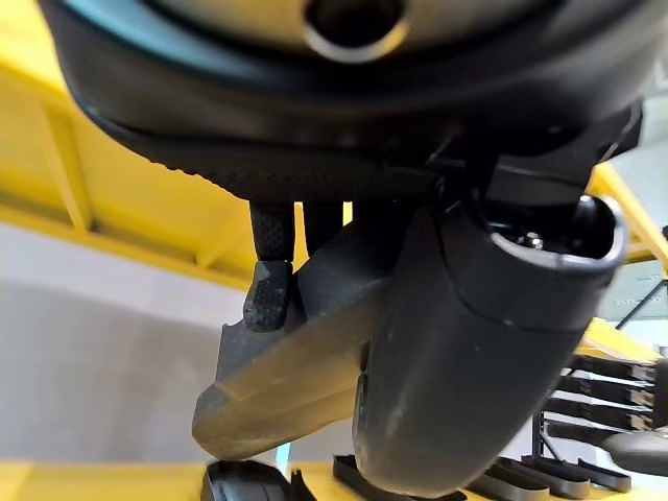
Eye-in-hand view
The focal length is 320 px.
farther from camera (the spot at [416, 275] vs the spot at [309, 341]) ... The spot at [309, 341]
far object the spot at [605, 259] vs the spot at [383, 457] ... The spot at [383, 457]
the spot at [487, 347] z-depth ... 0.061 meters
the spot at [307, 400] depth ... 0.138 meters
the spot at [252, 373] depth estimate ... 0.132 meters
